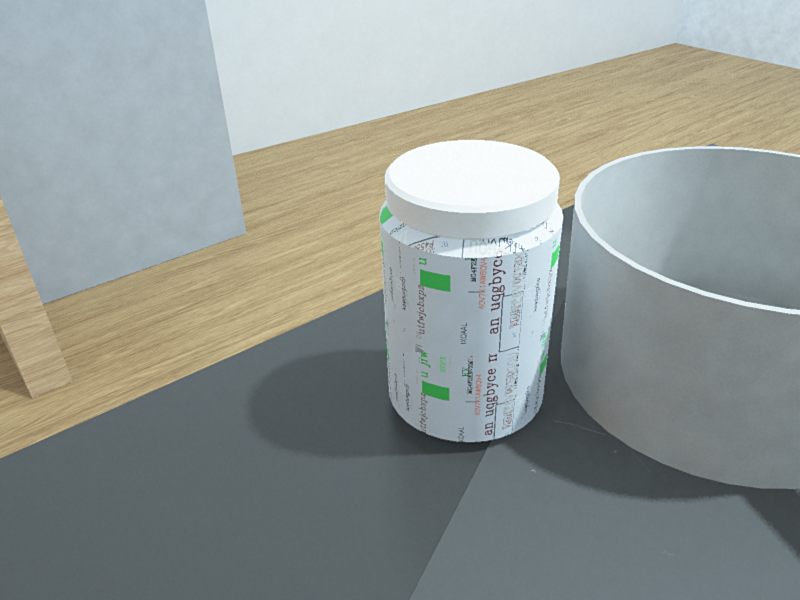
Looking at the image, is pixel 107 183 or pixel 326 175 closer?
pixel 107 183

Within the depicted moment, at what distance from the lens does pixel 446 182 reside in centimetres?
28.0

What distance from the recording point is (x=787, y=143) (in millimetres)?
2707

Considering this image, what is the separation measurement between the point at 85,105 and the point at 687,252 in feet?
5.629

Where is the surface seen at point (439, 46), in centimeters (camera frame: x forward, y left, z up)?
(313.3, -18.2, 116.8)

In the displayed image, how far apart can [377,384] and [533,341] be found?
4.04 inches

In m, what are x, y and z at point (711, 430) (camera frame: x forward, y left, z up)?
(0.293, -0.134, -0.056)

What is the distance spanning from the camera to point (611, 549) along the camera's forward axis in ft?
0.917

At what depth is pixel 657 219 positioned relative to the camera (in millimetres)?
408

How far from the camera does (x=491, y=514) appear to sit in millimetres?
296

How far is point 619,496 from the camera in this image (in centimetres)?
30.2

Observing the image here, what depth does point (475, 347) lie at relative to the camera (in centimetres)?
29.3

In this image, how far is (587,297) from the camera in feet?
1.050

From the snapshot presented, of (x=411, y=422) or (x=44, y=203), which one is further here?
(x=44, y=203)

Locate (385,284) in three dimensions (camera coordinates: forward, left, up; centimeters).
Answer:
(31.0, 0.7, 0.7)

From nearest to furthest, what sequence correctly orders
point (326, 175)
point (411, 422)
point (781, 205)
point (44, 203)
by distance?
1. point (411, 422)
2. point (781, 205)
3. point (44, 203)
4. point (326, 175)

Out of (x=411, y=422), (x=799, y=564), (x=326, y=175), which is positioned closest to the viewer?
(x=799, y=564)

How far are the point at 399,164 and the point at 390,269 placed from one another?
4.6 cm

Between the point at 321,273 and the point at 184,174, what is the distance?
49.5 centimetres

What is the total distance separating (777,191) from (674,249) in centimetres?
6.4

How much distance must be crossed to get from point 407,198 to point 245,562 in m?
0.164

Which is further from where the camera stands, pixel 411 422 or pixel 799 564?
pixel 411 422

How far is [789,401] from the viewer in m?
0.273
